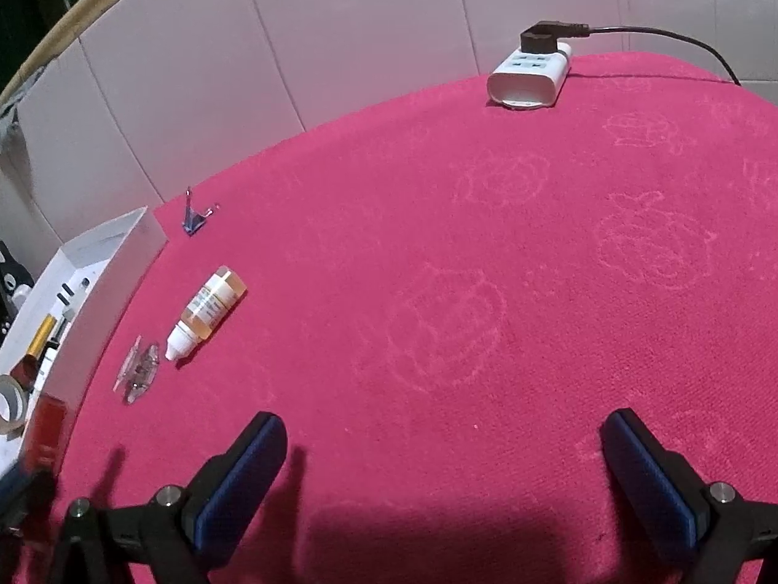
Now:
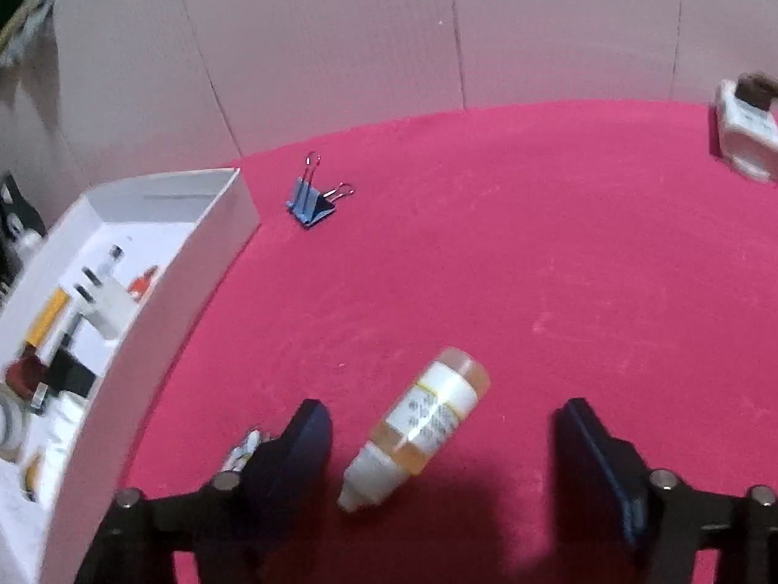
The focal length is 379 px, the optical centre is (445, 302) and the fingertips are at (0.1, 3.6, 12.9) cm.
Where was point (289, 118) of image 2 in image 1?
[189, 166]
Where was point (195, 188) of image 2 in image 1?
[127, 226]
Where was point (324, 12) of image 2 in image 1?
[196, 84]
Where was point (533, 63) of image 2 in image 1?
[348, 81]
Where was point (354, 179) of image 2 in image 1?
[222, 198]
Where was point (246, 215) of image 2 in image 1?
[156, 236]
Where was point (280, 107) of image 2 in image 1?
[181, 160]
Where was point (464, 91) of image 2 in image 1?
[300, 118]
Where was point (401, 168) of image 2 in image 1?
[251, 185]
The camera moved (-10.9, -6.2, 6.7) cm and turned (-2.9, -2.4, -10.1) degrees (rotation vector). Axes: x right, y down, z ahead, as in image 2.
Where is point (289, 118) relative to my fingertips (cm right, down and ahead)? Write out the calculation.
Same point in image 1: (189, 166)
Lens distortion: too large to triangulate
Estimated depth: about 25.8 cm
Right of the camera: about -12.4 cm
Down from the camera: about -14.7 cm
From the fingertips = (right, down, depth) - fingertips = (-12.4, -14.7, 25.8) - (0.1, 3.6, 12.9) = (-12.5, -18.3, 12.9) cm
If I closed now, would that point be between the fingertips? no
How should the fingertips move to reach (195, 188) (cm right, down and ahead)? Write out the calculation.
Same point in image 1: (127, 226)
Lens distortion: too large to triangulate
Estimated depth: about 19.8 cm
Right of the camera: about -16.2 cm
Down from the camera: about -7.4 cm
From the fingertips = (right, down, depth) - fingertips = (-16.2, -7.4, 19.8) - (0.1, 3.6, 12.9) = (-16.3, -11.0, 6.9) cm
If I closed now, would that point be between the fingertips? no
